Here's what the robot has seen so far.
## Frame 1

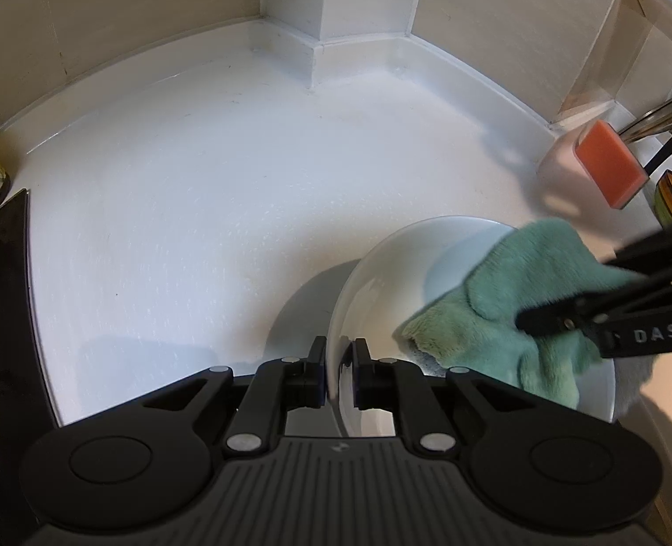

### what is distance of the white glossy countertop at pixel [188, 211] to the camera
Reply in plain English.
249 mm or so.

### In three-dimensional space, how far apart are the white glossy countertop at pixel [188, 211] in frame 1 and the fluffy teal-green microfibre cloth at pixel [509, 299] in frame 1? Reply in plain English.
~241 mm

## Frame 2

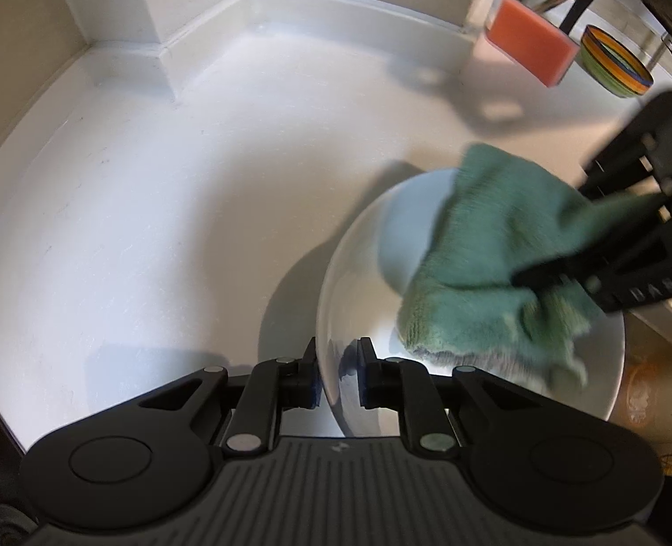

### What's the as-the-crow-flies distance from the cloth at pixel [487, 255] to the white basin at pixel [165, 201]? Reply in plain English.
Straight line: 228 mm.

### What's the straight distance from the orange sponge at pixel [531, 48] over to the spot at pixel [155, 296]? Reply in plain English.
~462 mm

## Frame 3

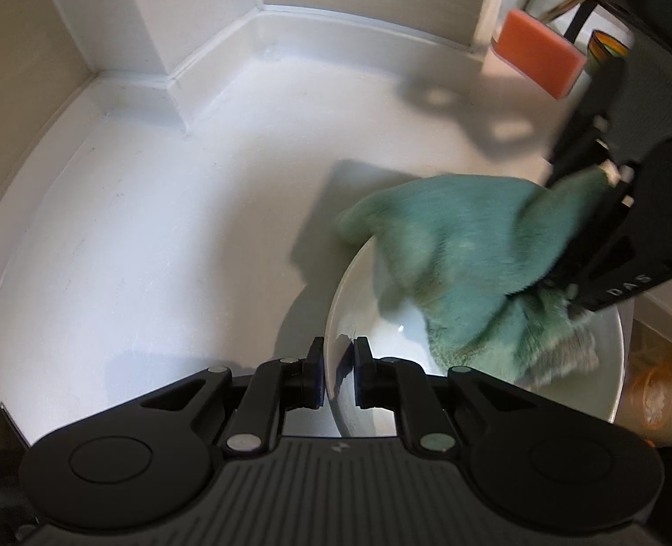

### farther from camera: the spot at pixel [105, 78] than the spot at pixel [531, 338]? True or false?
true

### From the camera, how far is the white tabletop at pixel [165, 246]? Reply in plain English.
I'd estimate 246 mm.

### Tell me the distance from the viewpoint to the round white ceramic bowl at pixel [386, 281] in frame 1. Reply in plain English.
Roughly 174 mm.

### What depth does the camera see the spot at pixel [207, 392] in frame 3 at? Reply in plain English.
Maybe 79 mm.

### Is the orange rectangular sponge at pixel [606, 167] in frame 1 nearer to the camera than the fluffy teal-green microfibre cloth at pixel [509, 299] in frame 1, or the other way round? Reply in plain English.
the fluffy teal-green microfibre cloth

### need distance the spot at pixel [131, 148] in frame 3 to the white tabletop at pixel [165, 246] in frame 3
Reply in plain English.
138 mm or so.

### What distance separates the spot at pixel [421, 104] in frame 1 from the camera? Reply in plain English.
Roughly 358 mm from the viewpoint.

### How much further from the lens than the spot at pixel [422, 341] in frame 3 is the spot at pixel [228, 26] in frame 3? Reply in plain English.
Approximately 72 mm.

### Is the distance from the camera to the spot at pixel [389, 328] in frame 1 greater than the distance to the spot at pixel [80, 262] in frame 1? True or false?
false

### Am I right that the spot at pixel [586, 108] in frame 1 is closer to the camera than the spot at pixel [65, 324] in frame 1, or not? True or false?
false

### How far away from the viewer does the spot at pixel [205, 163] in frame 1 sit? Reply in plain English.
276 mm.

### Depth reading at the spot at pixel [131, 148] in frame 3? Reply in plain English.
About 282 mm from the camera.

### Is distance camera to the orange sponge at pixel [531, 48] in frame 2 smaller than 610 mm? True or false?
true

